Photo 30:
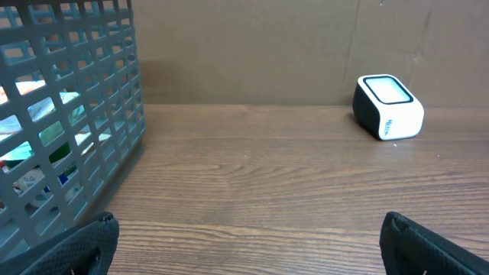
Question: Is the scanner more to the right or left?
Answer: Right

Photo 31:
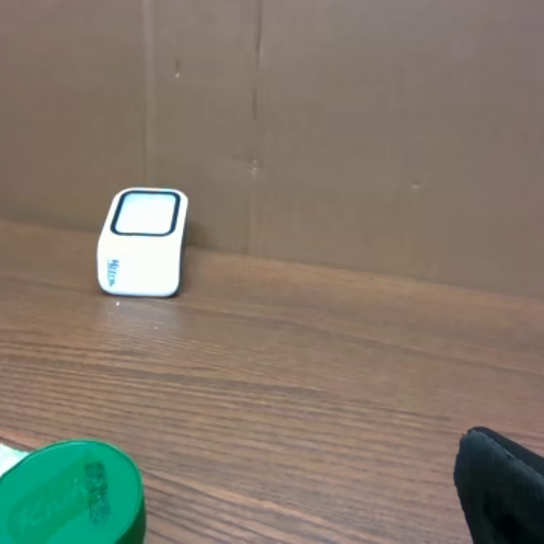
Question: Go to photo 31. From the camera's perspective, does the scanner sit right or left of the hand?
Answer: Left

